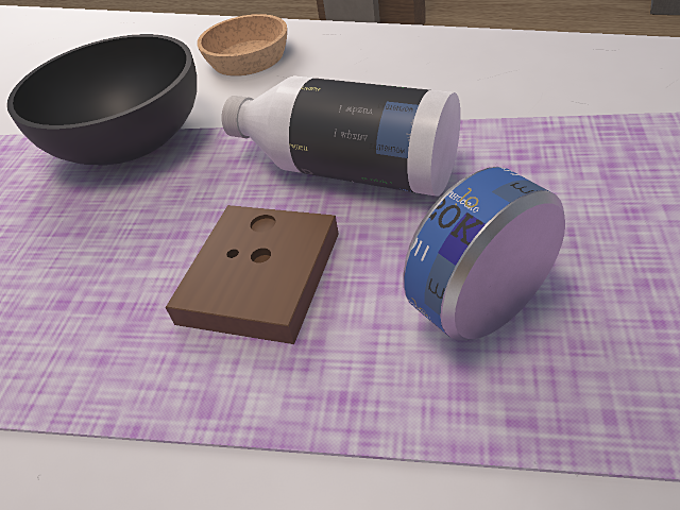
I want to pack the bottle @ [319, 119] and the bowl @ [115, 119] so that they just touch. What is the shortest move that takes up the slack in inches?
1.4 inches.
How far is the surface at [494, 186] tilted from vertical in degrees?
85°.
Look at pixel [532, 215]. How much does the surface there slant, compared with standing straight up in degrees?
0°.
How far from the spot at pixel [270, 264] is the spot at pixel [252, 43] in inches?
13.5 inches.
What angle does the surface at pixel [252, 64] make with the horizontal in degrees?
69°.
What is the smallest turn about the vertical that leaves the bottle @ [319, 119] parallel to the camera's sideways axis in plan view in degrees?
24°.
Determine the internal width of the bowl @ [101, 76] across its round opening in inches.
5.3 inches.
